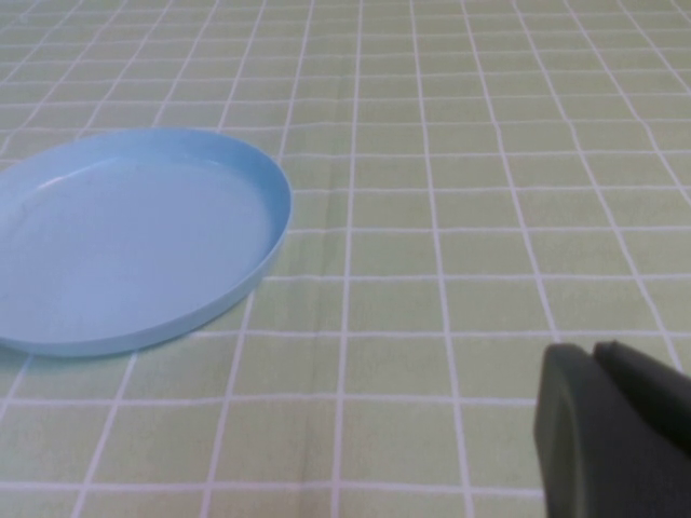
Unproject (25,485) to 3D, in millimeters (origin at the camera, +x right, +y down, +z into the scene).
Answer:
(-127, 85, 265)

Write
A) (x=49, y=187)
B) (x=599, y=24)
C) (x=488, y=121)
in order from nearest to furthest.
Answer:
(x=49, y=187), (x=488, y=121), (x=599, y=24)

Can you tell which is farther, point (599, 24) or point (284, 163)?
point (599, 24)

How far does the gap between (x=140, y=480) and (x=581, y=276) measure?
9.34 inches

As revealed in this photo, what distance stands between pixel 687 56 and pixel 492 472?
0.437 m

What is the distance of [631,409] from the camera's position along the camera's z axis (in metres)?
0.090

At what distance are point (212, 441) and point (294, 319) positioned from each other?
7.7 cm

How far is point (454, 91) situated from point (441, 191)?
0.135m

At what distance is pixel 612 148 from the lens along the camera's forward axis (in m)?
0.439

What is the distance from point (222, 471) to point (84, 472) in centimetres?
5.6

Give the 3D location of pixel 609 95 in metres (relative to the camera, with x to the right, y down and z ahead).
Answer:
(0.199, -0.133, 0.494)

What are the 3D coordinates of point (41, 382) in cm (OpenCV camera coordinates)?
(-13.9, 5.0, 30.4)

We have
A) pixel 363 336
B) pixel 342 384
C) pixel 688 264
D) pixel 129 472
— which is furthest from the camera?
pixel 688 264

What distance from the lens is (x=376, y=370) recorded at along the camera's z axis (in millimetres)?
303

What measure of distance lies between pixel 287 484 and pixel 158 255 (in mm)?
163

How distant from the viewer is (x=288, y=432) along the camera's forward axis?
0.916ft

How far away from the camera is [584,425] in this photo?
0.087 metres

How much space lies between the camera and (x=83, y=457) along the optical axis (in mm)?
274

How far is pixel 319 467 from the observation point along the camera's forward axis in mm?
266

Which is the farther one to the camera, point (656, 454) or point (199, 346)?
point (199, 346)

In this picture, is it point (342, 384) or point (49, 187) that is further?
point (49, 187)

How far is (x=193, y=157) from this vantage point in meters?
0.435

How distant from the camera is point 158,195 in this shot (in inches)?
16.10
